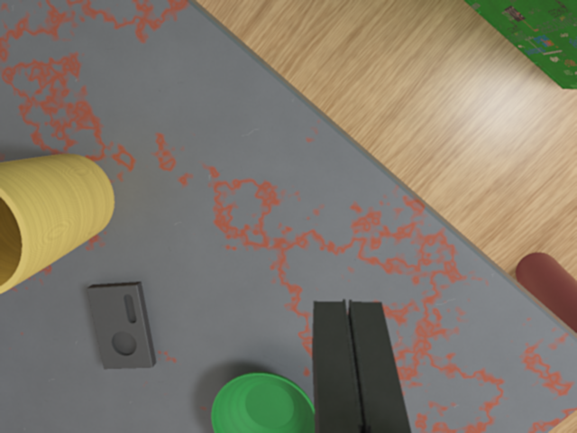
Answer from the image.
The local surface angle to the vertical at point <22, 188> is 1°.
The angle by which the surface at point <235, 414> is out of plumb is 54°.
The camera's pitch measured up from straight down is 16°.
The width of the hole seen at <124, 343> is 2.2 cm.
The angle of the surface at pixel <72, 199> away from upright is 2°.
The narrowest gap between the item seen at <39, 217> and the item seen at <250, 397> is 15.6 cm.
